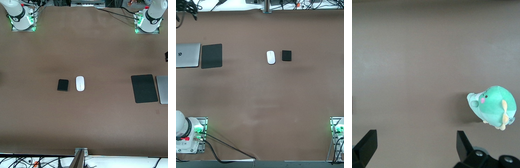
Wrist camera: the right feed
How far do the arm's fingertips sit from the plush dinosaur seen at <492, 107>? 304 mm.
